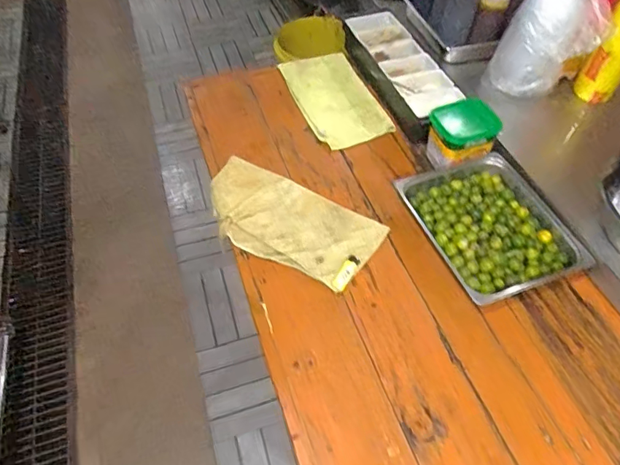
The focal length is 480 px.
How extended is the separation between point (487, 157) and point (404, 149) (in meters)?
0.188

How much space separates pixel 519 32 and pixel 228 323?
127.9 centimetres

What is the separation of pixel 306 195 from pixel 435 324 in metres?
0.391

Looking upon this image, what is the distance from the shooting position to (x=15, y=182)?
2184mm

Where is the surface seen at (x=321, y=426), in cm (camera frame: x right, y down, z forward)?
(1.8, 30.8, 76.0)

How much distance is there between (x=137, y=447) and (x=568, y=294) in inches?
51.59

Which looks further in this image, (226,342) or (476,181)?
(226,342)

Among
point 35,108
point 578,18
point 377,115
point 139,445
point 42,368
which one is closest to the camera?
point 578,18

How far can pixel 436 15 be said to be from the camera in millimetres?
1371

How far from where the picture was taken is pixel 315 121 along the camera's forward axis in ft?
4.175

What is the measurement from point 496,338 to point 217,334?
3.609ft

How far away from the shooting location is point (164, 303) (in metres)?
1.837

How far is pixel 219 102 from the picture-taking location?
1.291 meters

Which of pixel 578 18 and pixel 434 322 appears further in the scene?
pixel 578 18

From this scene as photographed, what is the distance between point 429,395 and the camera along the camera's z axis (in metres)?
0.793

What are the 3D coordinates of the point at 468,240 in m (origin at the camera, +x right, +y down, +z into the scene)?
(0.318, 0.015, 0.956)

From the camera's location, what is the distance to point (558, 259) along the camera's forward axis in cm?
92.8

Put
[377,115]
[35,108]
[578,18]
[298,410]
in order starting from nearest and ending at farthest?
[298,410], [578,18], [377,115], [35,108]

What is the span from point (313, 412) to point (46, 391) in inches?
48.56

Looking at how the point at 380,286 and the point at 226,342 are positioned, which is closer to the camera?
the point at 380,286

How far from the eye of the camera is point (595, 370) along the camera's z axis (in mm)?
823

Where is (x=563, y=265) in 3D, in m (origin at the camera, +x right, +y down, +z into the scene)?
(0.490, 0.064, 0.925)

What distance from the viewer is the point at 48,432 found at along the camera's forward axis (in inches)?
59.55
